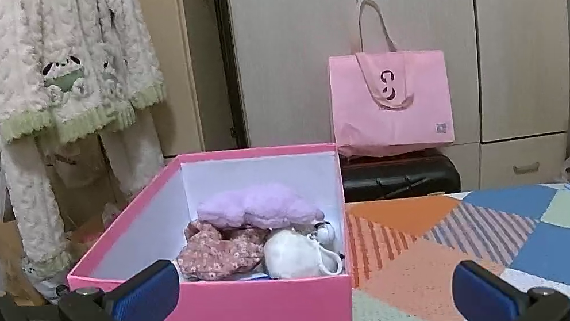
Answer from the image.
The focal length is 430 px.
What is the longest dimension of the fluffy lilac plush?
roughly 11 cm
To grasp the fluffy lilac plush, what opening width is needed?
roughly 4 cm
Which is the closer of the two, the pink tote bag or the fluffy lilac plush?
the fluffy lilac plush
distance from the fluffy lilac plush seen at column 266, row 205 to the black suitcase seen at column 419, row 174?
roughly 73 cm
